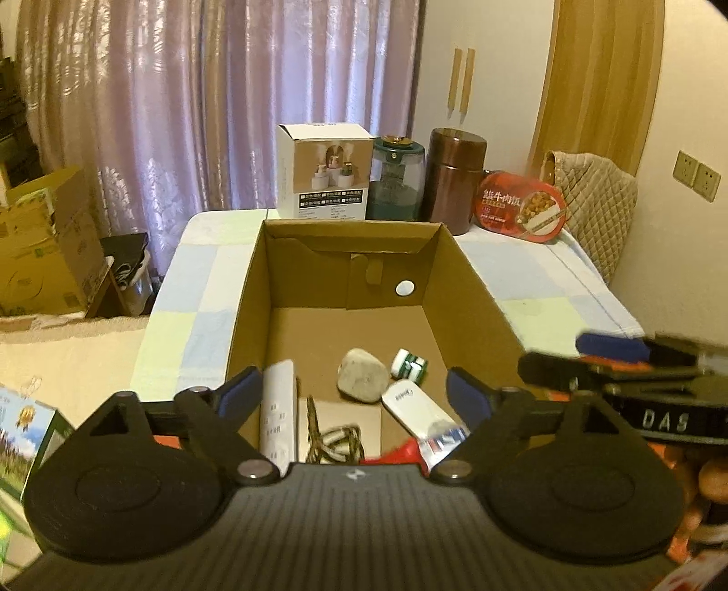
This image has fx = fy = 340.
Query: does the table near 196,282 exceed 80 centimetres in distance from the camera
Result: No
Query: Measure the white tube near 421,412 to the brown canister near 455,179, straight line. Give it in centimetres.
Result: 43.8 centimetres
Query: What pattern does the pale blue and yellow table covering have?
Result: large checks
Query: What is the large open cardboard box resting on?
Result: the table
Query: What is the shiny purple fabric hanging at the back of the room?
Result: a curtain
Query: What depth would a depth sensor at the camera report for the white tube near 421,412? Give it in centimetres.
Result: 31.5 centimetres
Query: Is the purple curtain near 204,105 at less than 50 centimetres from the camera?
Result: No
